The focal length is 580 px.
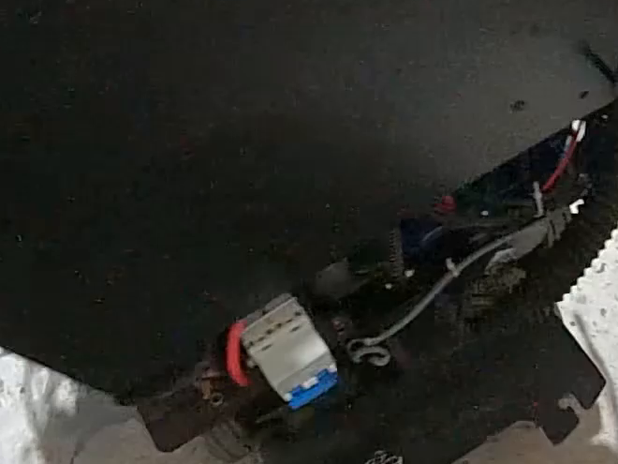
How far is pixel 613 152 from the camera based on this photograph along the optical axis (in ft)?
1.351

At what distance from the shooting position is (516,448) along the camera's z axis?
0.501 meters

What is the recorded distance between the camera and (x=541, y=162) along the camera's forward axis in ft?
1.367

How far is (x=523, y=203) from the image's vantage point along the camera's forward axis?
0.419 metres

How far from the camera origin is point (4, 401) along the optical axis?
62.7cm
